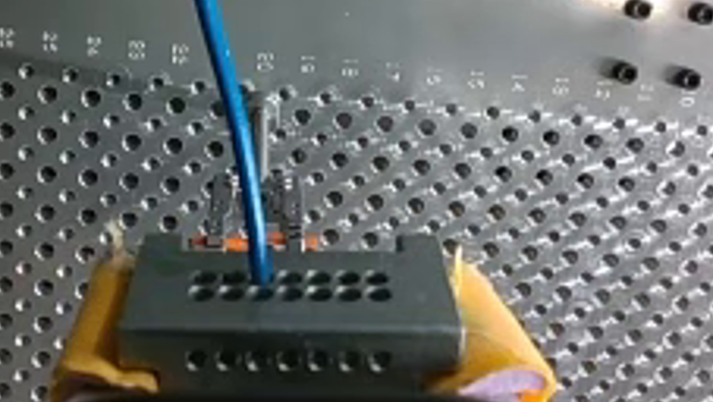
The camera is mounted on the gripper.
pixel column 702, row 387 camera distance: 516 mm
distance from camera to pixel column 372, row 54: 439 mm
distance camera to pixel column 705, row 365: 511 mm
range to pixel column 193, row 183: 452 mm
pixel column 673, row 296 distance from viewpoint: 496 mm
